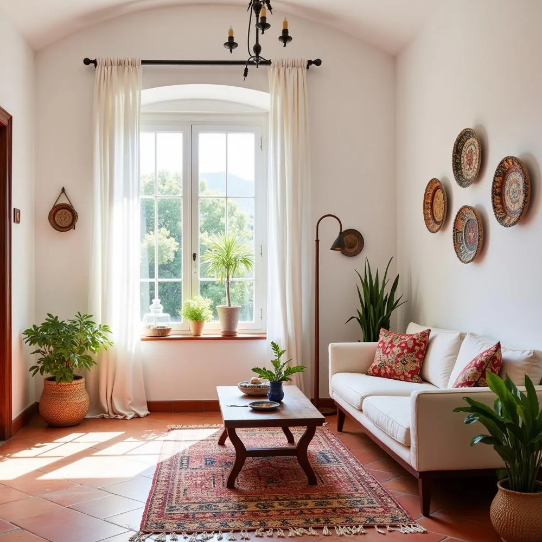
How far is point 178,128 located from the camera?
5696mm

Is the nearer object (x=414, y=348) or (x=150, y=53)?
(x=414, y=348)

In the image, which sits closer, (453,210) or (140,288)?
(453,210)

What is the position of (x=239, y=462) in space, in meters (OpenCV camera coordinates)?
(-0.17, 1.06, 3.35)

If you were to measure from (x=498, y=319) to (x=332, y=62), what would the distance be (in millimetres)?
2900

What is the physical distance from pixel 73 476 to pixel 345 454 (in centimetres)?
171

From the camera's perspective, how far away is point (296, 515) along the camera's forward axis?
2960 mm

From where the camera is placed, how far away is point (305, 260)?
210 inches

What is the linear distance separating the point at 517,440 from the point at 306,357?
2.74 metres

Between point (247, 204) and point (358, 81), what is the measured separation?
4.92 ft

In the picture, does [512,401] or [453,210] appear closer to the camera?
[512,401]

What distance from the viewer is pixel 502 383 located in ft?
8.91

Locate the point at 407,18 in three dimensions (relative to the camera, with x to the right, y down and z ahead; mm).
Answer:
(1084, -2007, 4821)

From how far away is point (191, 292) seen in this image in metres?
5.62

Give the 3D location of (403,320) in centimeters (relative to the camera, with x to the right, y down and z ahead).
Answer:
(117, 44, 535)

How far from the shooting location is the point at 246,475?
3.54m

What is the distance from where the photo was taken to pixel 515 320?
11.5 feet

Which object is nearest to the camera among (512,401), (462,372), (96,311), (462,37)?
(512,401)

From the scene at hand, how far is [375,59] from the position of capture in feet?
18.0

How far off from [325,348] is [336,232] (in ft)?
3.42

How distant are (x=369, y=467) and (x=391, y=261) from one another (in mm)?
2238

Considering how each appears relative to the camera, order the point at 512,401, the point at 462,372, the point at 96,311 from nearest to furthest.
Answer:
the point at 512,401
the point at 462,372
the point at 96,311

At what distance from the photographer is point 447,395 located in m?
2.93
